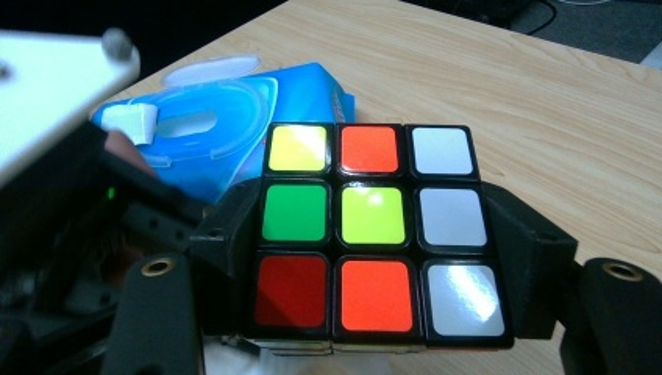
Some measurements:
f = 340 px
Input: How far is point [348, 102] beyond point [195, 188] as seen from the camera? Tell me briefly.
Output: 0.073 m farther.
Input: Checking: how far is point [442, 299] from my camera right now? Tell me briefly.
Output: It's 0.066 m away.
Input: how about point [77, 149], is it farther than 0.05 m from the camera
Reply YES or NO.
Output: YES
Input: How far is point [125, 196] located from point [195, 188]? Tell me briefly.
Output: Around 0.094 m.
Input: What's the distance from my viewpoint to point [447, 25]? Tell me briefly.
Output: It's roughly 0.404 m from the lens.
Input: I'd like the distance from the camera to point [217, 94]. Tell me briefly.
Output: Maybe 0.255 m.
